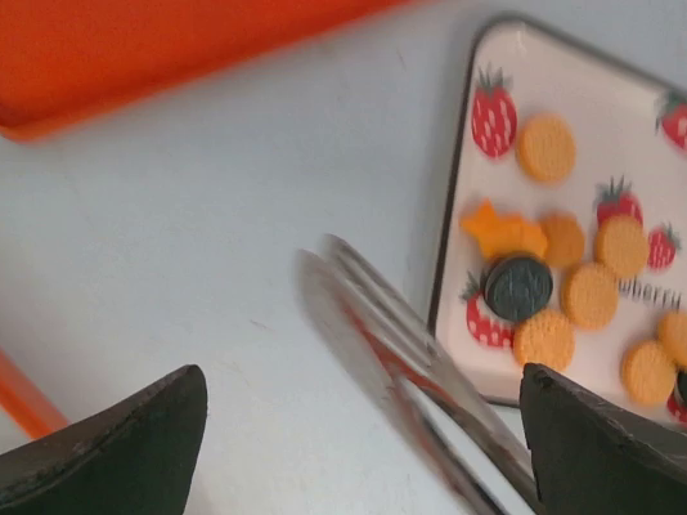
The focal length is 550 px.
Is a right pan the correct fix for the dark cookie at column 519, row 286 being off-centre?

yes

Would rotating the camera to the right push the strawberry-print tray at column 673, row 155 further from the centre of view?

no

